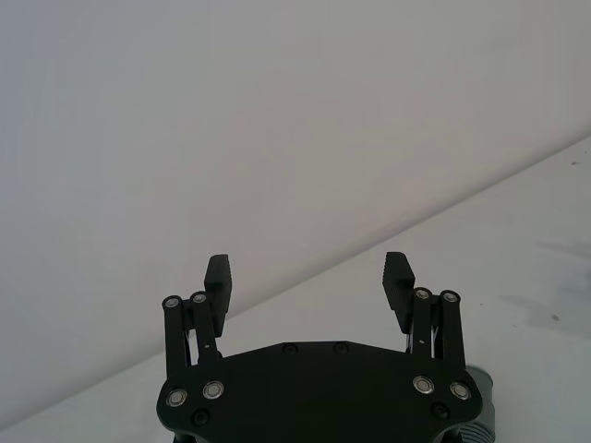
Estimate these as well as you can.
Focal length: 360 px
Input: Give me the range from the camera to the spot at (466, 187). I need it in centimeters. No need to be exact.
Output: 44 cm.
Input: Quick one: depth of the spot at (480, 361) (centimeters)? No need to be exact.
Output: 23 cm.
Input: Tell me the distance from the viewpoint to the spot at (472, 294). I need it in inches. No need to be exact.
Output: 11 in.
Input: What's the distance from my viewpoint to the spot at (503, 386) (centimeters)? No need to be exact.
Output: 21 cm.
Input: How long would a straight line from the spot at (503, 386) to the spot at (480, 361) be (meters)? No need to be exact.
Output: 0.02 m.
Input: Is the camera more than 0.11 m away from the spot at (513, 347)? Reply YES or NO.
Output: YES.
